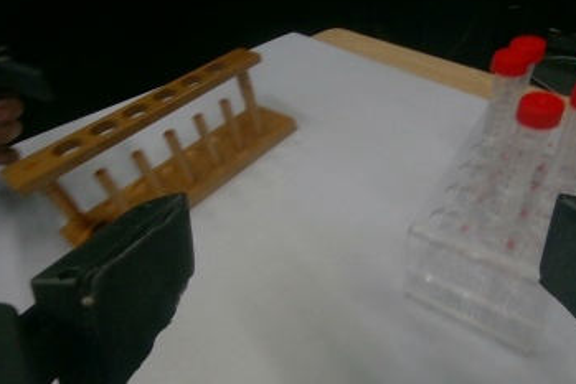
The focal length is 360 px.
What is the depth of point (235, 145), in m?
0.36
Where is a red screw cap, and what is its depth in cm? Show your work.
Location: (509, 61)
Edges: (492, 58), (527, 66)
Size in pixels = √((527 - 492)² + (66 - 58)²) = 36 px
True size ≈ 2.1 cm
Depth = focal length × true size / size in pixels = 360 × 2.1 / 36 = 21.0 cm
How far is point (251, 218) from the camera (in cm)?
31.8
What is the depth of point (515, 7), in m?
1.44
